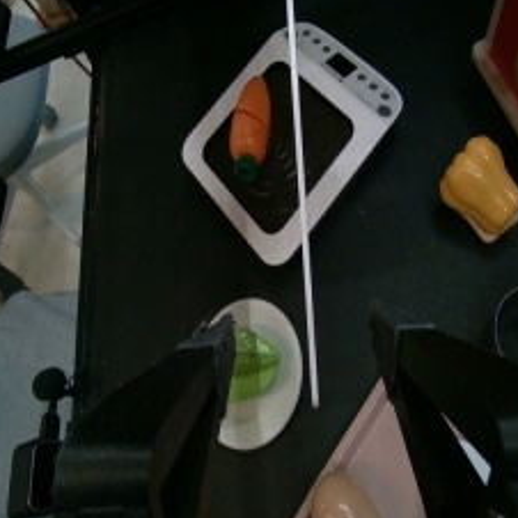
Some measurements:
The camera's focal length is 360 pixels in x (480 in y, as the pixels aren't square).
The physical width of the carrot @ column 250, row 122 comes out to 0.031 m.
